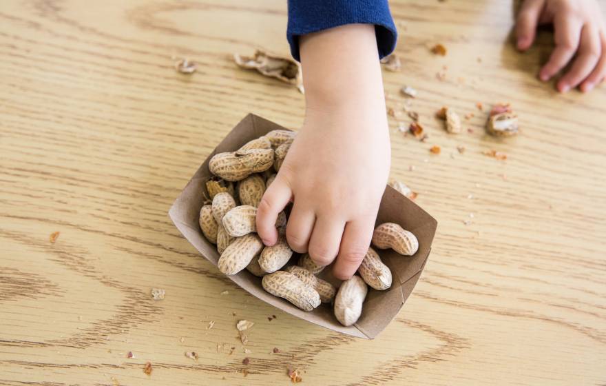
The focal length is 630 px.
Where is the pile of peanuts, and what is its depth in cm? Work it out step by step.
Position in the image: (268, 262)
Edge pixels: (210, 179), (365, 297)
Apparent size = √((365 − 210)² + (297 − 179)²) = 195 px
Actual size ≈ 12.0 cm
Depth = focal length × actual size ÷ apparent size = 630 × 12.0 ÷ 195 = 38.8 cm
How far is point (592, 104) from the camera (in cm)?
51.0
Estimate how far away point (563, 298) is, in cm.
42.7
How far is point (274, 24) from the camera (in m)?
0.513
